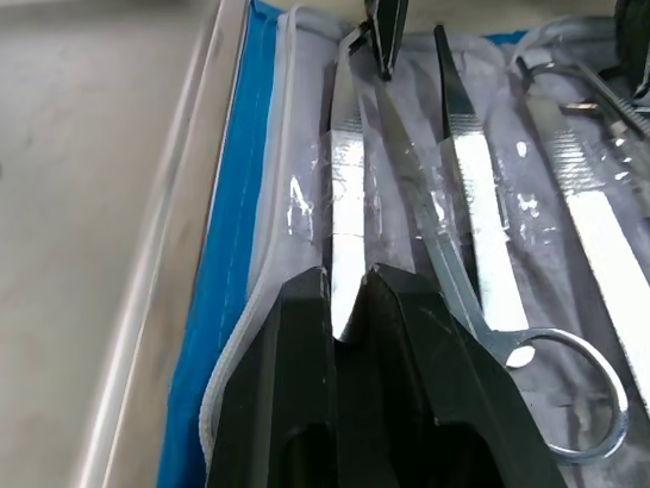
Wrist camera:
Query: Is point (36, 221) or is point (492, 396) the farther one from the camera?
A. point (492, 396)
B. point (36, 221)
Result: B.
Query: is point (74, 295) behind point (610, 480) depth-wise
A. Yes
B. No
Result: A.
Query: how far away is the flat silvery instrument at (347, 204) from the camera in this shot
A. 11.5 cm
B. 5.4 cm
Result: A.
Query: Based on this photo, what's the distance between point (610, 480) and the flat silvery instrument at (347, 204)?
A. 7.4 cm
B. 3.7 cm
C. 10.4 cm
D. 5.2 cm
Result: A.
Query: What depth would a depth sensor at the camera report for point (85, 360)?
A. 10.7 cm
B. 1.4 cm
C. 2.8 cm
D. 5.5 cm
Result: A.
